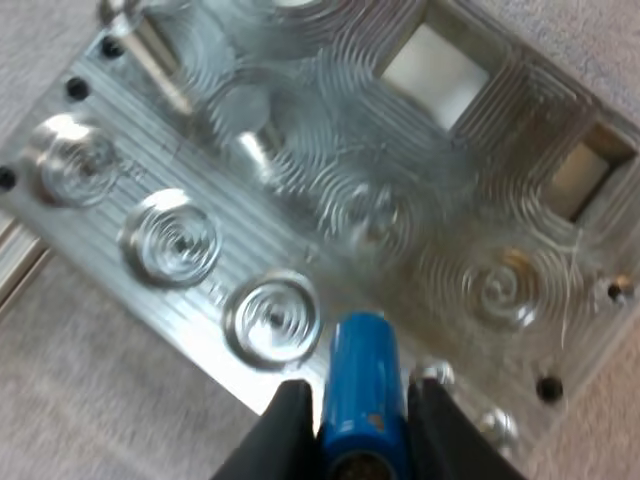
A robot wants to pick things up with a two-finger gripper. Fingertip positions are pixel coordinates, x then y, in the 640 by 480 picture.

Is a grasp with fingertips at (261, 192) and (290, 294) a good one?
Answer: No

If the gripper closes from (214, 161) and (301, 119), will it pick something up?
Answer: Yes

